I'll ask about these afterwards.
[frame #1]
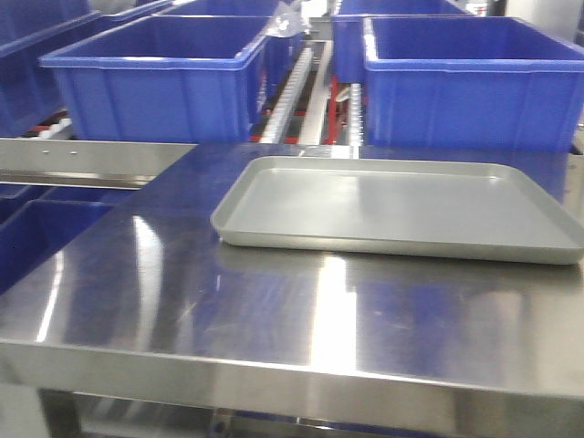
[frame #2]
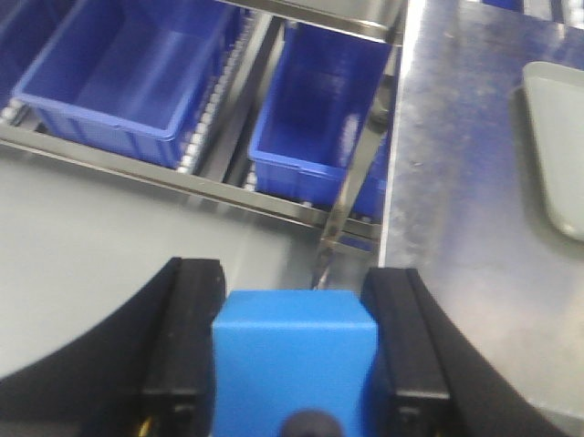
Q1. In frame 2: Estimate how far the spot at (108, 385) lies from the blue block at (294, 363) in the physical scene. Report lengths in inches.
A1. 1.5in.

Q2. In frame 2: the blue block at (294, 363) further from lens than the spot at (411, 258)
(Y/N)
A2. N.

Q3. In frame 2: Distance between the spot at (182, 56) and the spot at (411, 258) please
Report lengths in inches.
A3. 36.1in.

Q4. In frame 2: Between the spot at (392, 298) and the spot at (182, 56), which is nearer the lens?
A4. The spot at (392, 298).

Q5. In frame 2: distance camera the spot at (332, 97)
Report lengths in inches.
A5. 43.3in.

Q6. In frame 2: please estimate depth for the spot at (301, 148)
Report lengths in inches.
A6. 42.8in.

